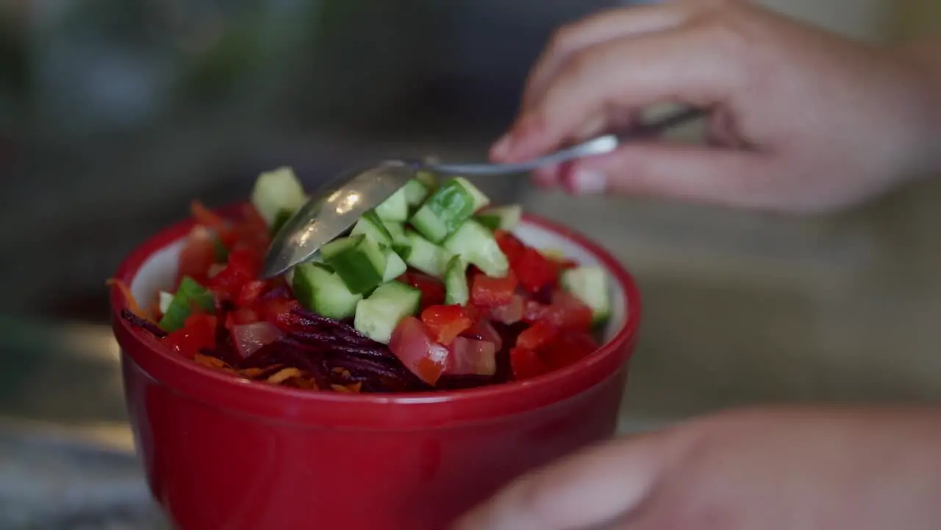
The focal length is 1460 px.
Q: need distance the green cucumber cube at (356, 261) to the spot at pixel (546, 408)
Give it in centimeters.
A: About 6.9cm.
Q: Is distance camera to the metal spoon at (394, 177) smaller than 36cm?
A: No
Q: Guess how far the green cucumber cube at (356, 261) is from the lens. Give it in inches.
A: I'd say 16.2in.
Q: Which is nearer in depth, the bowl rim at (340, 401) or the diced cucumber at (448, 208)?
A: The bowl rim, by the look of it.
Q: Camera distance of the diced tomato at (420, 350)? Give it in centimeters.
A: Maybe 40.0cm.
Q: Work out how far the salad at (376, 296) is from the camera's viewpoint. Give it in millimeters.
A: Roughly 413mm from the viewpoint.
